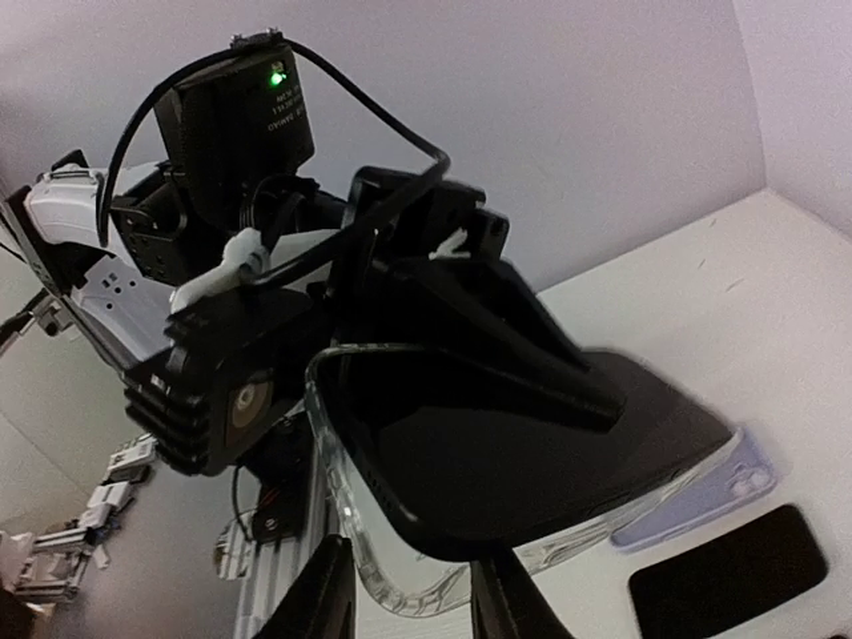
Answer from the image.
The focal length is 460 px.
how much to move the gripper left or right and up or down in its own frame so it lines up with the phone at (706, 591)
right 8.2 inches / down 7.5 inches
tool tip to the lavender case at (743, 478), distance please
13.3 inches
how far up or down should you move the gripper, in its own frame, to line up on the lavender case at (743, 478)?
down 6.1 inches
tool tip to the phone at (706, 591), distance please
11.4 inches
